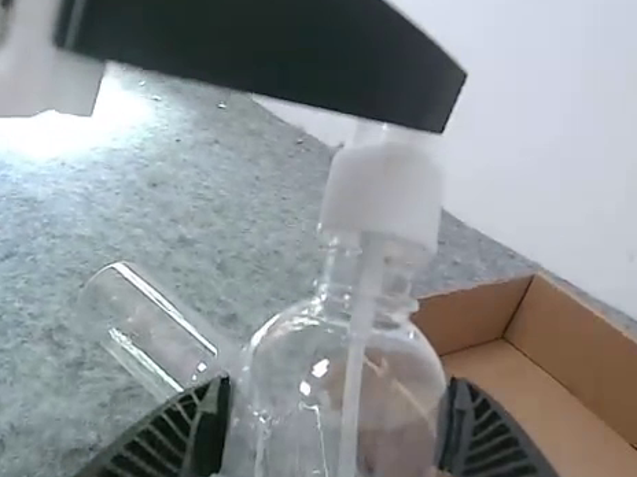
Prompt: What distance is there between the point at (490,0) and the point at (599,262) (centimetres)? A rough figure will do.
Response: 22 cm

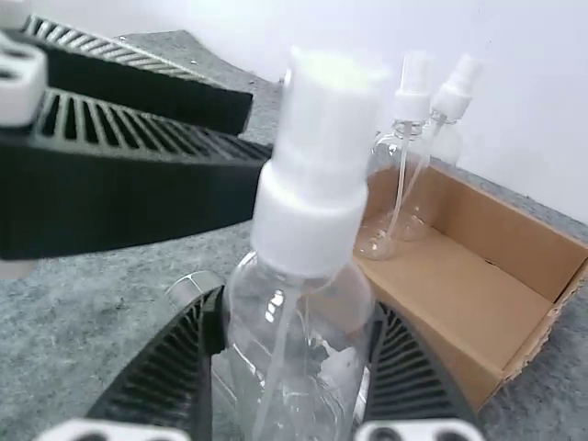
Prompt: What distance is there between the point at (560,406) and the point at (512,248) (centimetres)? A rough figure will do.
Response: 14 cm

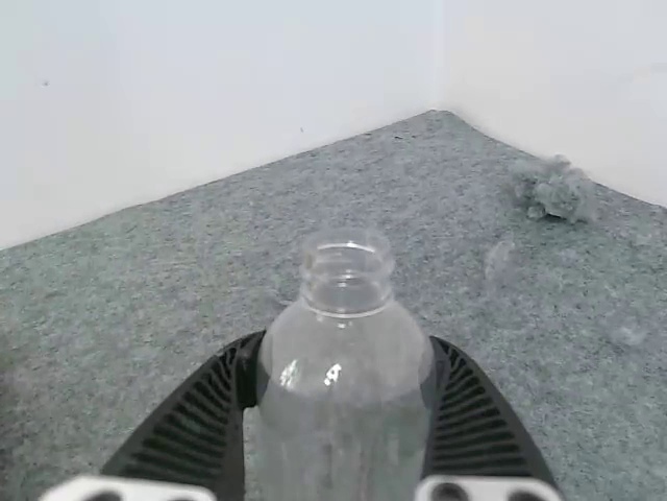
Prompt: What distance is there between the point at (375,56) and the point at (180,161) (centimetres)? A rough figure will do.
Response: 26 cm

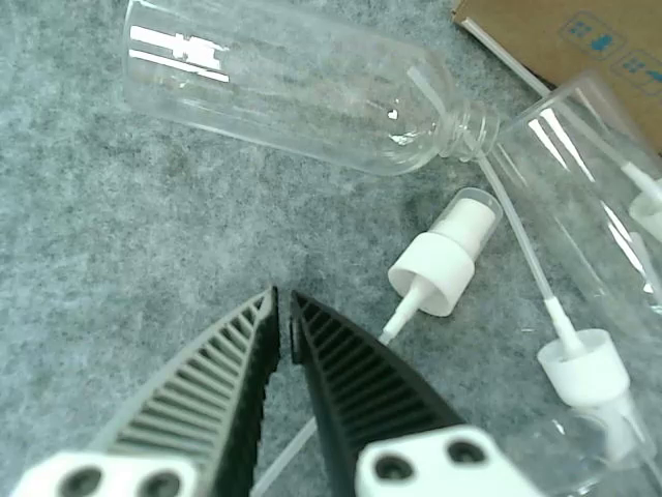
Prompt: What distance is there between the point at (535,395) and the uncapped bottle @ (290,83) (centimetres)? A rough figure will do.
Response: 14 cm

